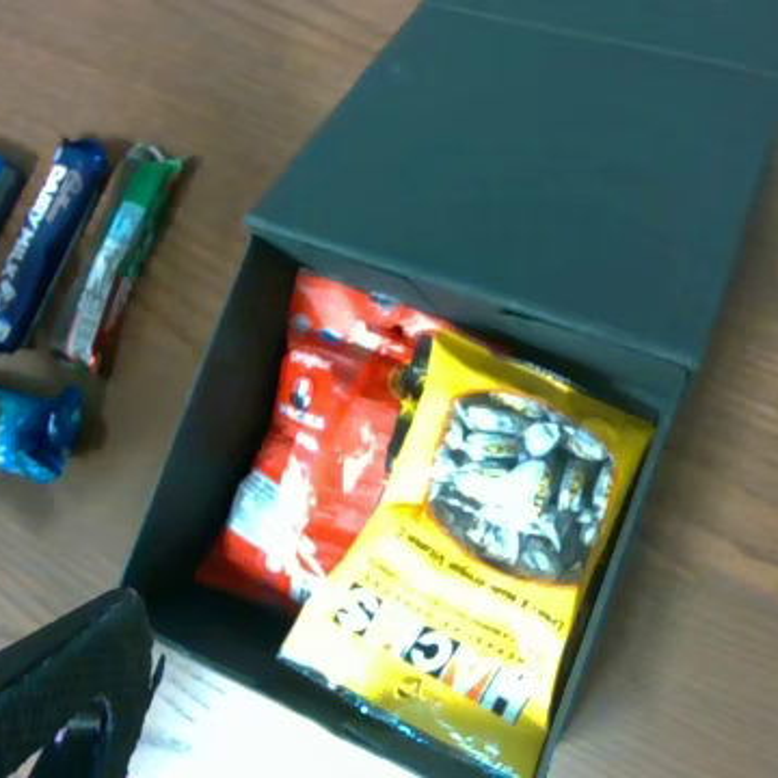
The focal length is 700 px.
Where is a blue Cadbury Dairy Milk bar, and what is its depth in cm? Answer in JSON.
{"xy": [72, 186], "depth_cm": 40.8}
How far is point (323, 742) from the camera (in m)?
0.35
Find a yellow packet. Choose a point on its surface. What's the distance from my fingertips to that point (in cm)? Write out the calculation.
Where the fingertips would meet: pixel (460, 642), depth ≈ 9.5 cm
Yellow packet: pixel (433, 627), depth ≈ 28.7 cm
Ahead = object depth − fingertip depth = 28.7 − 9.5 = 19.2 cm
Right of the fingertips ≈ -1.2 cm
Down from the fingertips ≈ 6.5 cm
Straight-line distance = √(ahead² + right² + down²) = √(19.2² + (-1.2)² + 6.5²) = 20.3 cm
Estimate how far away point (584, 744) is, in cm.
32.6
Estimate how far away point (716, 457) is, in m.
0.33
